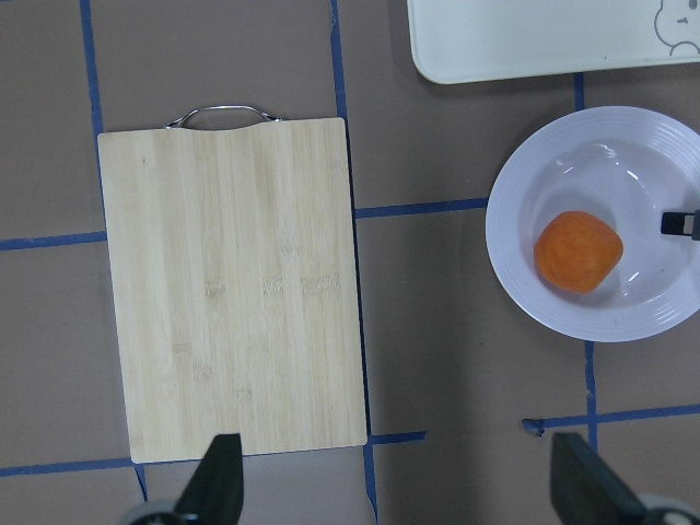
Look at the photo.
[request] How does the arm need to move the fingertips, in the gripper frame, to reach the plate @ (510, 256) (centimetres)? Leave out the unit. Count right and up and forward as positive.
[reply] +14.3, +2.9, +34.5
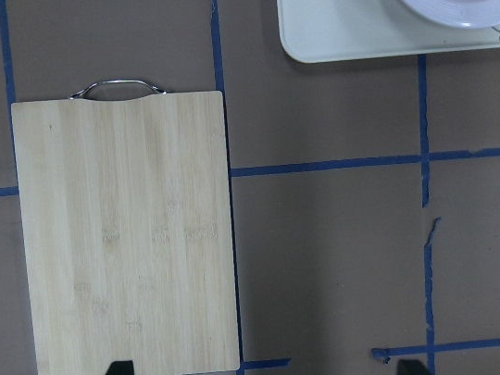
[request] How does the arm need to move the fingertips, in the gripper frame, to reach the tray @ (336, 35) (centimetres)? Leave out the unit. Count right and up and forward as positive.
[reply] +11.3, +23.2, +36.1
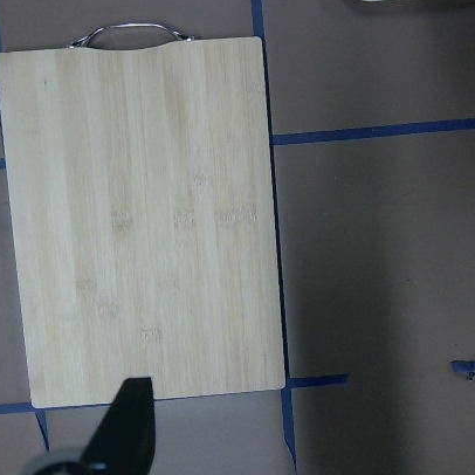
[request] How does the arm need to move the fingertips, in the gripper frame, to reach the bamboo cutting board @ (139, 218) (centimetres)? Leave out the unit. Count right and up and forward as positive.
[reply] -13.7, +0.0, +34.8
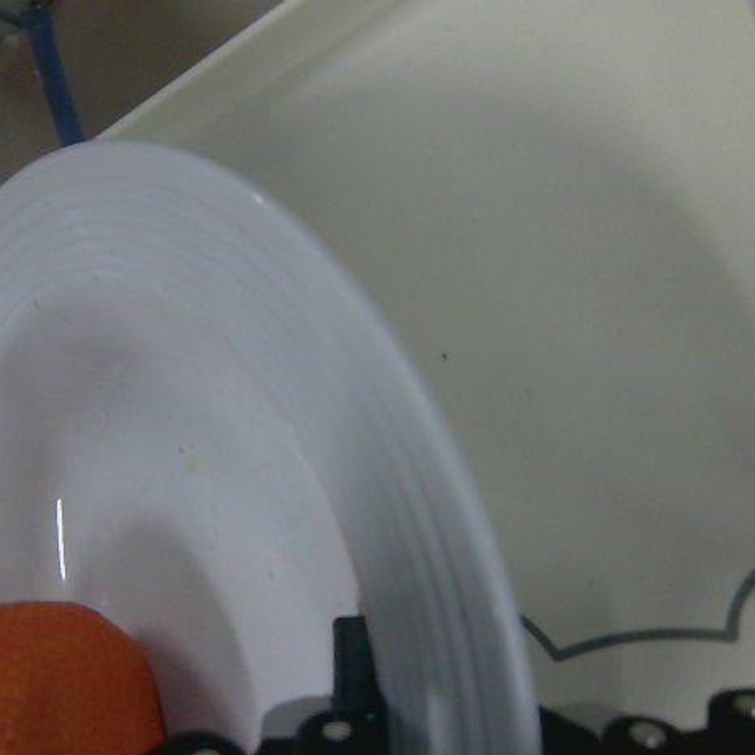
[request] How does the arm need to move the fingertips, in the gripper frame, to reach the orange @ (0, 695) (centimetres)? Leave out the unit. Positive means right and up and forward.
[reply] -8.2, -0.6, +0.0
